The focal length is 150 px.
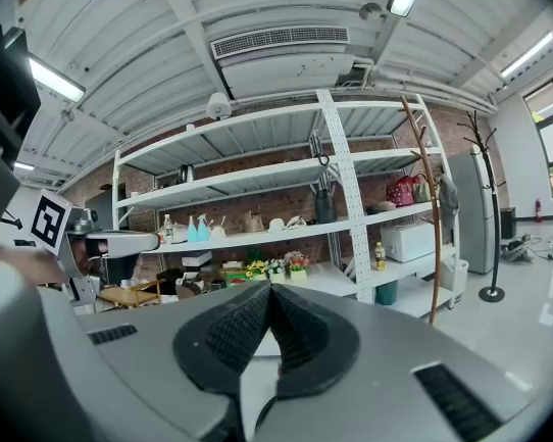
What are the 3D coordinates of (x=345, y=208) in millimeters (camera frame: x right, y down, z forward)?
(709, -119, 1509)

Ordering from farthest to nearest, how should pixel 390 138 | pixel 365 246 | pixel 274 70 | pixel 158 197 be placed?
pixel 390 138 > pixel 274 70 > pixel 158 197 > pixel 365 246

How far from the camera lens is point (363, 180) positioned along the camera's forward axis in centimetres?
151.3

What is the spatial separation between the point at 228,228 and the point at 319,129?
136.2 centimetres

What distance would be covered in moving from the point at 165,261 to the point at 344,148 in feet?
7.28

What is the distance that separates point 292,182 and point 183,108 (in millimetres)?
1969

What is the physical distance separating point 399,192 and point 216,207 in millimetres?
1737

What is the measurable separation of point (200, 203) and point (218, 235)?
776 mm

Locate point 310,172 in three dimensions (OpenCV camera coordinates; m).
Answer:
(0.246, -0.349, 1.056)

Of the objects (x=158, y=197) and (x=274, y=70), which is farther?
(x=274, y=70)

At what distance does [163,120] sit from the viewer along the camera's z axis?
1508mm

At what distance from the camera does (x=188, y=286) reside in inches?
39.00

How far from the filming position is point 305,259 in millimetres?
1158

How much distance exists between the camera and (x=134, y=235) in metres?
0.17

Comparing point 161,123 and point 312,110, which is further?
point 161,123

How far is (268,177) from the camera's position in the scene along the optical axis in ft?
3.43

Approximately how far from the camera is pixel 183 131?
5.409 ft

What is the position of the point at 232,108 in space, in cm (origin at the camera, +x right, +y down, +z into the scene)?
(-53.4, -133.6, 153.5)

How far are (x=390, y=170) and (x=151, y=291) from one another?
270.0cm

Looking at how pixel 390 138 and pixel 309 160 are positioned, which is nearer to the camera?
pixel 309 160

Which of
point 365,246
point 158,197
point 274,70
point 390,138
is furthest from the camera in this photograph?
point 390,138

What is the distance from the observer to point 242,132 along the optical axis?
1128mm

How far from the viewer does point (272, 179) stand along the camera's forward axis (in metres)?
1.13
